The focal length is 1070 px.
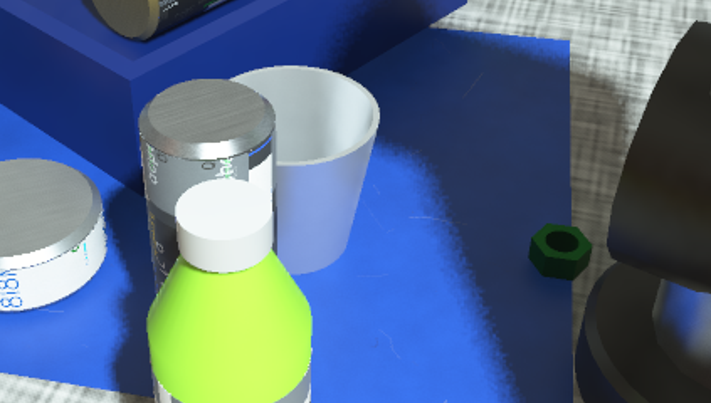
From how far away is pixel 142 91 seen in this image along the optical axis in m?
0.54

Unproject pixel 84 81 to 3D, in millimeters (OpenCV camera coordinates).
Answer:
(-145, -64, 559)

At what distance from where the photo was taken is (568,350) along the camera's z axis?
0.50m

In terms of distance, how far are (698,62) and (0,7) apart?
1.244 feet

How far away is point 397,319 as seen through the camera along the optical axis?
51.1 cm

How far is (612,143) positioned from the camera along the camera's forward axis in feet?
2.07

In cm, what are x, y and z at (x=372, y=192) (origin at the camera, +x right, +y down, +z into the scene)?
(0.9, -0.5, 58.6)

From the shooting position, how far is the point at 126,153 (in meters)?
0.56

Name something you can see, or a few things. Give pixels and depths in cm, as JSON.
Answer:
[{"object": "nut", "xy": [560, 252], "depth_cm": 53.2}]

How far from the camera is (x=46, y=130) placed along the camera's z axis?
2.020ft

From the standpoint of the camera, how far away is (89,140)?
58.5 cm

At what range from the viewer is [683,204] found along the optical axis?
387mm
